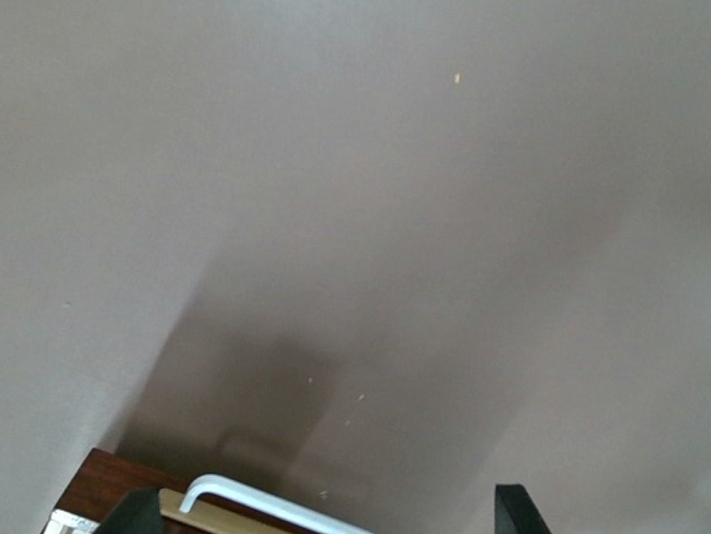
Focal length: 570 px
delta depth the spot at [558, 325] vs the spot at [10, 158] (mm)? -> 84
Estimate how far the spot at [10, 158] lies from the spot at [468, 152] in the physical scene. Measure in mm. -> 391
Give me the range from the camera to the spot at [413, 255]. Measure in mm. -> 531
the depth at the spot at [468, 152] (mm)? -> 509
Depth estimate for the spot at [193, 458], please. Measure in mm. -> 568
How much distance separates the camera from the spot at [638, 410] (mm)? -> 598
